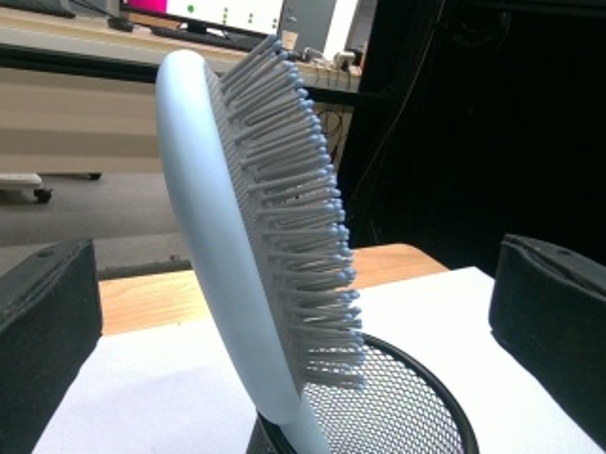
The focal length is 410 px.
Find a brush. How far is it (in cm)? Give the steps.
Pixel: (247, 167)
Opposite edges: (194, 268), (341, 225)
Apparent size = √((341 − 194)² + (268 − 225)²) = 153 px
True size ≈ 3.8 cm
Depth = focal length × true size ÷ apparent size = 410 × 3.8 ÷ 153 = 10.2 cm
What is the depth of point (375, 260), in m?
0.529
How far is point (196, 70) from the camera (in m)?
0.092
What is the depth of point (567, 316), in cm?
7.2
